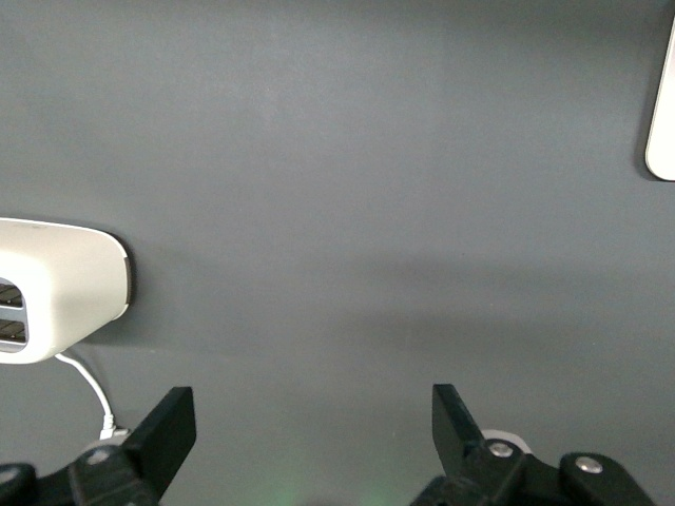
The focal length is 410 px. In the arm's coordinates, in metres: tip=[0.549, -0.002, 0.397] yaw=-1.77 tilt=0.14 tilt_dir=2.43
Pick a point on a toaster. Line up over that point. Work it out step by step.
Toaster: at (59, 290)
Where the gripper would land: (353, 240)
Error right in the image ≈ -0.317 m
Error up in the image ≈ -0.028 m
Image right, in the arm's axes = (cos(yaw), sin(yaw)) = (cos(-1.77), sin(-1.77)) = (-0.198, -0.980)
Image up, in the arm's axes = (-sin(yaw), cos(yaw)) = (0.980, -0.198)
Move = error right * image right + error up * image up = -0.317 * (-0.198, -0.980) + (-0.028) * (0.980, -0.198) = (0.035, 0.316) m
New position = tip + move = (0.549, -0.002) + (0.035, 0.316) = (0.584, 0.314) m
Distance to move = sqrt(0.035^2 + 0.316^2) = 0.318 m
Lined up to begin with (within 0.02 m)? 0.318 >= 0.02, so no
